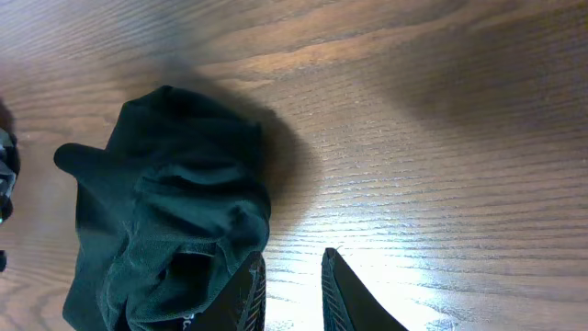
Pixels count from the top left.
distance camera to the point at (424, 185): 7.7 inches
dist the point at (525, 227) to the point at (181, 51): 11.7 inches
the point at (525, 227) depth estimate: 6.8 inches
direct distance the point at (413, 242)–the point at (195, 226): 5.6 inches
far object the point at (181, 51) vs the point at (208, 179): The point at (181, 51)
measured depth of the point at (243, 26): 9.8 inches
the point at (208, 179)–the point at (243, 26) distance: 5.6 inches
